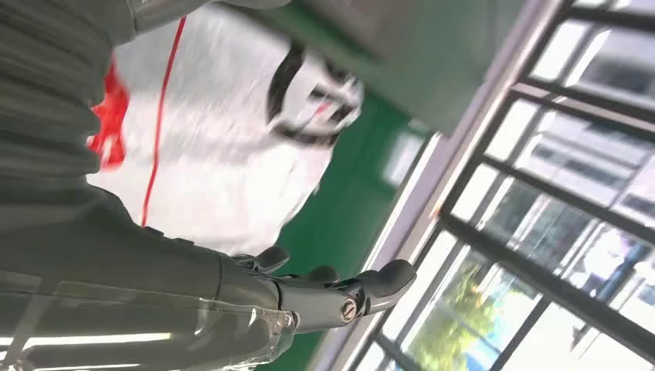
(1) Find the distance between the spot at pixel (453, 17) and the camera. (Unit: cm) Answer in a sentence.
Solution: The estimated depth of the spot at pixel (453, 17) from the camera is 43.9 cm.
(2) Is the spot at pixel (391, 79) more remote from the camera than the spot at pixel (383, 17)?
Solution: yep
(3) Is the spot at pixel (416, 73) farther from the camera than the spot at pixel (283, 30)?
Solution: yep
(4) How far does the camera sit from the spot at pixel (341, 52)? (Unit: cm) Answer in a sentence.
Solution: Along the camera's viewing axis, the spot at pixel (341, 52) is 36.0 cm out.
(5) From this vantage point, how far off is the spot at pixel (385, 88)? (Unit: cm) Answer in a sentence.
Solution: The distance from the camera to the spot at pixel (385, 88) comes out to 44.4 cm.
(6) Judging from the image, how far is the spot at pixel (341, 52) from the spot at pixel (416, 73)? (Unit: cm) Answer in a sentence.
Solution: The spot at pixel (416, 73) lies at a distance from the spot at pixel (341, 52) of about 15.4 cm.
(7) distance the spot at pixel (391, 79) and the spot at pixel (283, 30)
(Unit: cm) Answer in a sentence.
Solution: The spot at pixel (391, 79) and the spot at pixel (283, 30) are 18.3 cm apart.
